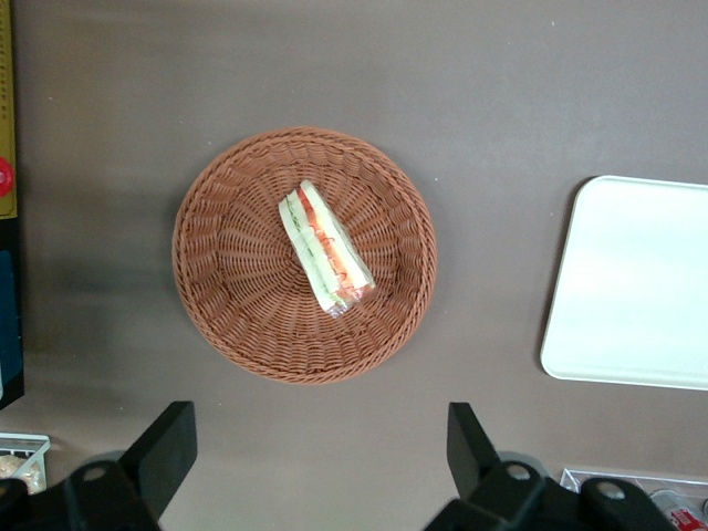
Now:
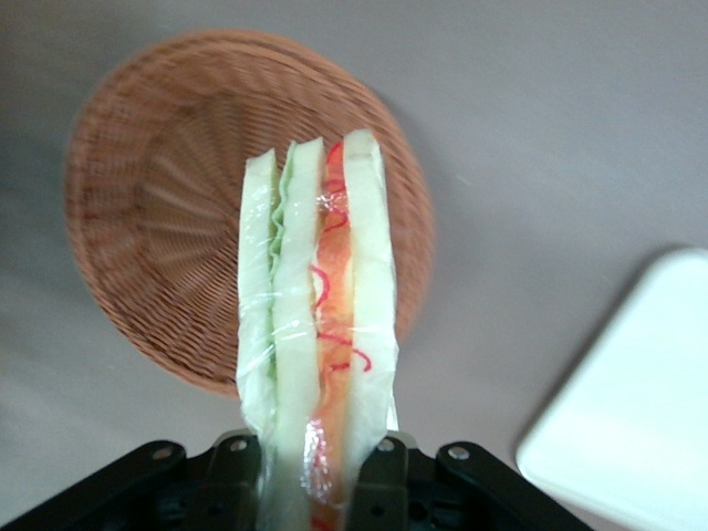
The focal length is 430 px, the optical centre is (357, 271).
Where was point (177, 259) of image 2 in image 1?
[256, 298]
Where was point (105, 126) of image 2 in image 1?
[194, 217]
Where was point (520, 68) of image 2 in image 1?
[448, 99]
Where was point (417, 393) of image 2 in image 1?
[454, 341]
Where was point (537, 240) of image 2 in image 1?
[498, 203]
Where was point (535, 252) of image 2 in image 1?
[500, 212]
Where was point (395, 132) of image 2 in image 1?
[387, 160]
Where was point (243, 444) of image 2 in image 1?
on the gripper
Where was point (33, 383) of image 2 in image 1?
hidden
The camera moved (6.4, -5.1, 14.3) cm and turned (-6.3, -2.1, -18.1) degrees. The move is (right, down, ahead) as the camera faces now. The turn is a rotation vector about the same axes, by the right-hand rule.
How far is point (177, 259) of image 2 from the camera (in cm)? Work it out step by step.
Match in image 1: (256, 298)
Lens distortion: small
With the camera's turn undone = (256, 298) rotated by (6.3, 2.1, 18.1) degrees = (276, 221)
Shift in x = 276 − 177 = 99 px
Pixels from centre = 276 − 357 = -81 px
Depth = (focal length × move right − pixels from centre × move ahead) ÷ shift = (430 × 6.4 − (-81) × 14.3) ÷ 99 = (2752 − (-1158.3)) ÷ 99 = 3910.3 ÷ 99 = 39.5 cm
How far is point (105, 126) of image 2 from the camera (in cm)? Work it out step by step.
Match in image 1: (194, 217)
Lens distortion: small
With the camera's turn undone = (194, 217) rotated by (6.3, 2.1, 18.1) degrees = (240, 123)
Shift in x = 240 − 105 = 135 px
Pixels from centre = 240 − 357 = -117 px
Depth = (focal length × move right − pixels from centre × move ahead) ÷ shift = (430 × 6.4 − (-117) × 14.3) ÷ 135 = (2752 − (-1673.1)) ÷ 135 = 4425.1 ÷ 135 = 32.8 cm
